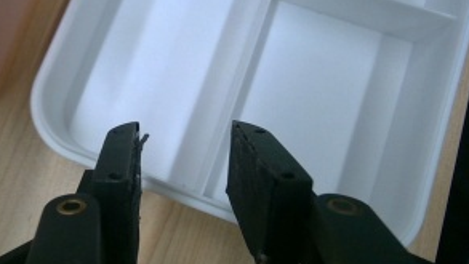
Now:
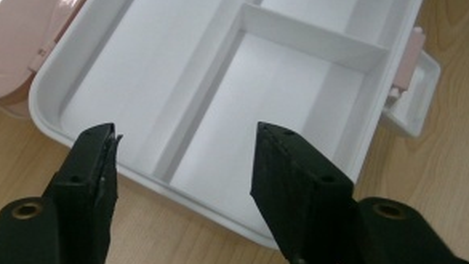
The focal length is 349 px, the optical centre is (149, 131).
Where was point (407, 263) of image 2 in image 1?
on the gripper
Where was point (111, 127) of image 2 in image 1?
on the gripper
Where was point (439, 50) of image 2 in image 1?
out of view
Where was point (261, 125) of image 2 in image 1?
on the gripper
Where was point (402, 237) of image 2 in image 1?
on the gripper
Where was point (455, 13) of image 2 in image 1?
out of view
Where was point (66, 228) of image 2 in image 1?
on the gripper
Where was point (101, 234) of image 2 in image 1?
on the gripper
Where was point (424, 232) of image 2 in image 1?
on the gripper
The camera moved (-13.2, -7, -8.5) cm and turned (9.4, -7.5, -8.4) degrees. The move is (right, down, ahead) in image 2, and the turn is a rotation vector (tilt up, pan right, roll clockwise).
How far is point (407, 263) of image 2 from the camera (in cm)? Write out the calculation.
In image 1: it moves with the camera, so can't triangulate
Depth by eye ≈ 5.4 cm
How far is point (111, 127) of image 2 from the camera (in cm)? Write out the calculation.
In image 1: it moves with the camera, so can't triangulate
Depth by eye ≈ 10.3 cm
